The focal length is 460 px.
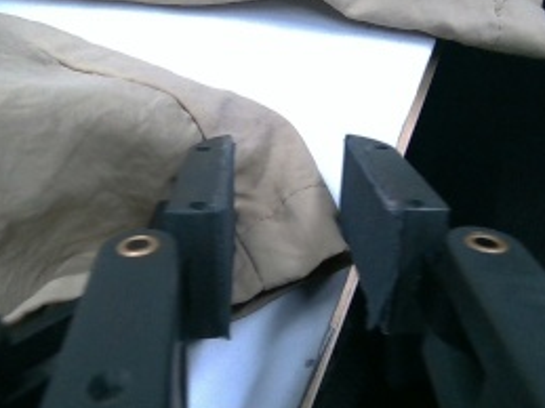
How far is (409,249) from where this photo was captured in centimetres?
8.1

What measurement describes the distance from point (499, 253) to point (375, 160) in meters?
0.037

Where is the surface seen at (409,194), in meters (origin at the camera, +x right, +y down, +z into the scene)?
(0.026, -0.002, 0.086)

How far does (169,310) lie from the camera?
0.200 feet

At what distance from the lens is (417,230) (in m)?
0.081

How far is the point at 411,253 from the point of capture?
0.268ft

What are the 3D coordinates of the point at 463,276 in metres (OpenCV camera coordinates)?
(0.028, 0.011, 0.068)

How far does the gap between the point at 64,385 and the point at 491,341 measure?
52 mm

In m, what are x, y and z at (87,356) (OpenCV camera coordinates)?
(-0.021, 0.018, 0.052)

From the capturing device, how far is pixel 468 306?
0.213 ft

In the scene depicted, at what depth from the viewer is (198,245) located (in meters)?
0.080

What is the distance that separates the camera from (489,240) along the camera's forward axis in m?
0.075

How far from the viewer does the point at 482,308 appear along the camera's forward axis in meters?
0.062

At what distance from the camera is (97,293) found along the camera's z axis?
0.205ft
